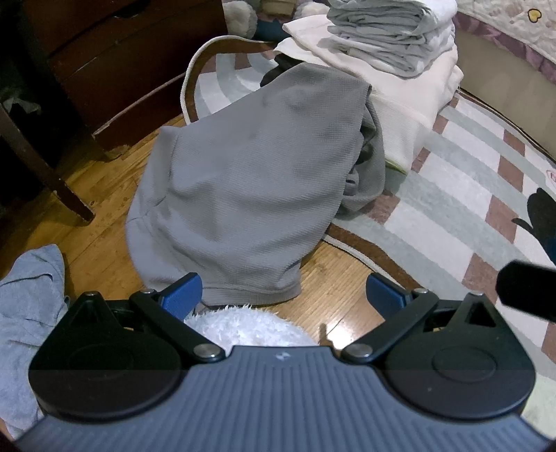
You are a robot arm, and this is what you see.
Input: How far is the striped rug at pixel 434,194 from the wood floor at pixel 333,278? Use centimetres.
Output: approx. 19.9 cm
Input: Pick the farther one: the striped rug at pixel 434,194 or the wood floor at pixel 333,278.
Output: the striped rug
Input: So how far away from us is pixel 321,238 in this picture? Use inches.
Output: approx. 12.5 in
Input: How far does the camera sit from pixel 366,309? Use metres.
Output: approx. 0.270 m
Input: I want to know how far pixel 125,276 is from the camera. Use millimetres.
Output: approx. 307 mm
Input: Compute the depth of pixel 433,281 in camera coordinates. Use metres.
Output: approx. 0.274 m
